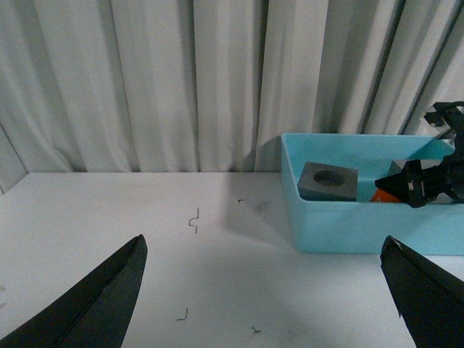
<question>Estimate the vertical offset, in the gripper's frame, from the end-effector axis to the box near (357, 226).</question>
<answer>down by 19.2 cm</answer>
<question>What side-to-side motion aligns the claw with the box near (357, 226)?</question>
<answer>right by 16.8 cm</answer>
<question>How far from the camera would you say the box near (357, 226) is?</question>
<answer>approx. 40.6 cm</answer>
